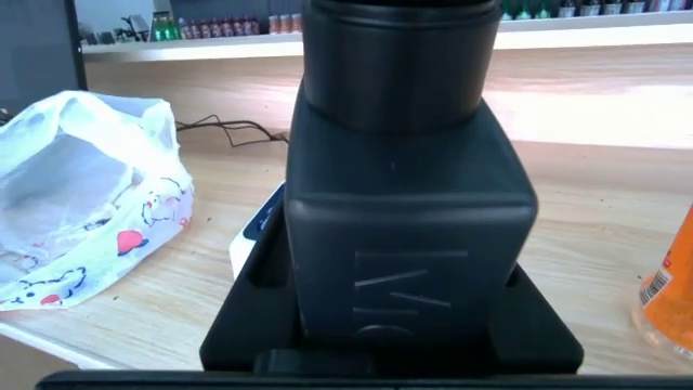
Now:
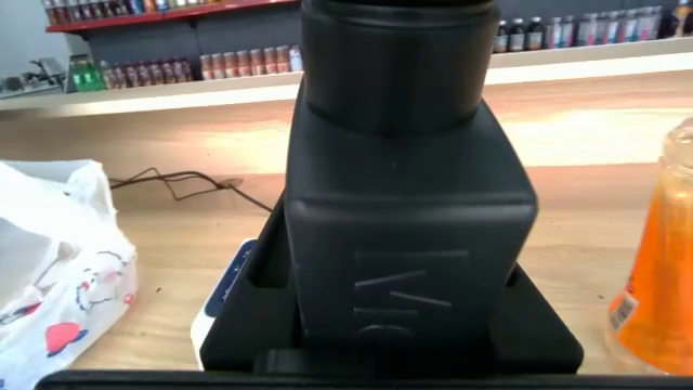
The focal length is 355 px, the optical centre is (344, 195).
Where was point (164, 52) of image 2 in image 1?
[236, 11]
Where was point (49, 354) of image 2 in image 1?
[119, 254]
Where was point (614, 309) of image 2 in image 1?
[645, 285]
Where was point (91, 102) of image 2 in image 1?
[165, 49]
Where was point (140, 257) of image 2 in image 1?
[196, 190]
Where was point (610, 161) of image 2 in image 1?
[688, 146]
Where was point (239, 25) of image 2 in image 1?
out of view
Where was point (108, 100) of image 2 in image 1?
[179, 47]
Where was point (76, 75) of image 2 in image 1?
[157, 31]
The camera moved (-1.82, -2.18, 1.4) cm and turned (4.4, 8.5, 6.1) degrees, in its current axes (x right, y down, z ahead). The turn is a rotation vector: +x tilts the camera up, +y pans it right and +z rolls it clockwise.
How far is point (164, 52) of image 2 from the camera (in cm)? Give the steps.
Same point in image 1: (236, 11)
Lens distortion: small
Corrected for the turn = (236, 11) rotated by (-4.4, -8.5, -6.1) degrees = (162, 50)
Parallax in x = 162 - 164 = -2 px, too small to triangulate
Estimated depth ≈ 197.3 cm
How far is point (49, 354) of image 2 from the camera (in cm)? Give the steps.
Same point in image 1: (119, 254)
Lens distortion: small
Corrected for the turn = (119, 254) rotated by (-4.4, -8.5, -6.1) degrees = (42, 321)
Parallax in y = 321 - 354 = -33 px
Pixels from centre = 321 - 195 = 126 px
Depth = (focal length * move down - pixels from centre * move ahead) / parallax = (355 * (-2.18) - 126 * 1.4) / (-33) = (-773.9 - 176.4) / (-33) = -950.3 / (-33) = 28.8 cm
